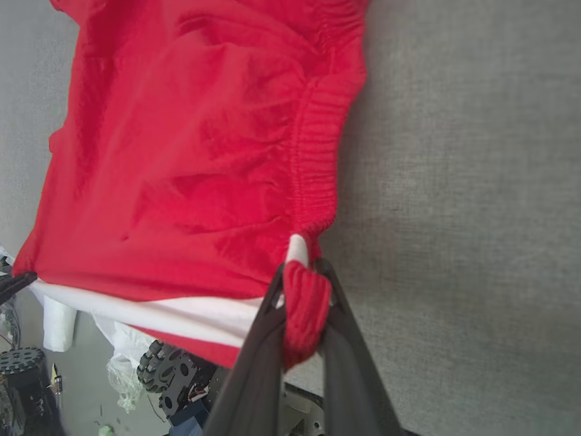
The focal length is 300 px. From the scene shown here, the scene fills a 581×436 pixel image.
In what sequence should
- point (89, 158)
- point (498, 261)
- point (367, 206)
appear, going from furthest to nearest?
point (89, 158) → point (367, 206) → point (498, 261)

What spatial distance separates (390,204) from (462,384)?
3.10 inches

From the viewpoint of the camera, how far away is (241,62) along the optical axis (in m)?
0.142

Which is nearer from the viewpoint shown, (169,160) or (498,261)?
(498,261)

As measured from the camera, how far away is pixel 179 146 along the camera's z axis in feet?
0.525

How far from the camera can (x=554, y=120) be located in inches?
3.71

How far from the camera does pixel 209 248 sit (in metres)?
0.153

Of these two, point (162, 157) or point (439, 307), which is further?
point (162, 157)

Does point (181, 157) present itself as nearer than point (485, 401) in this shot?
No

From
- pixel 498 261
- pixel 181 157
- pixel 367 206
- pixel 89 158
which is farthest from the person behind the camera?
pixel 89 158

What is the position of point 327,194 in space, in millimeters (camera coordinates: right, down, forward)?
(16, -10, 130)

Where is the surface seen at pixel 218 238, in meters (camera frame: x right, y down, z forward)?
(-0.036, 0.011, 0.152)

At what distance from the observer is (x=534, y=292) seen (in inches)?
3.84

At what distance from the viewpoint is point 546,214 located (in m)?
0.095

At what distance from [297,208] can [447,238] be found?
0.208 ft

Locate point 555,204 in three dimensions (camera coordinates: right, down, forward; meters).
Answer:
(0.087, -0.005, 0.094)

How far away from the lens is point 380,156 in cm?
12.6

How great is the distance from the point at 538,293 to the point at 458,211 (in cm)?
3.9

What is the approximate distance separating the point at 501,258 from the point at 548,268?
14 millimetres

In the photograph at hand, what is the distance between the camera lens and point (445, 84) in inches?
4.41

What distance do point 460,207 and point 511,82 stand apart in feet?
0.147

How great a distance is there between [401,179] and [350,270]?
4.6cm

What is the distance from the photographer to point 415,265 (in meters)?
0.120
